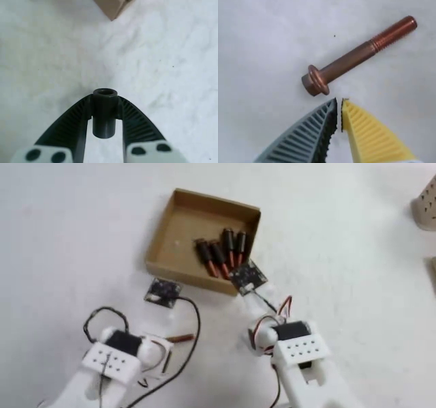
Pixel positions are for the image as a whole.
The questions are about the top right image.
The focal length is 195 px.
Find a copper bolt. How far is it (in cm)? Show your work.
Pixel: (356, 55)
Edge pixels: (304, 86), (402, 37)
Apparent size = √((402 − 304)² + (86 − 37)²) = 110 px
Real size ≈ 6.5 cm
Distance = focal length × real size ÷ apparent size = 195 × 6.5 ÷ 110 = 11.5 cm
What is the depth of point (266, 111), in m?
0.135
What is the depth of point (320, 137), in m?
0.097
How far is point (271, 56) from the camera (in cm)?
12.2
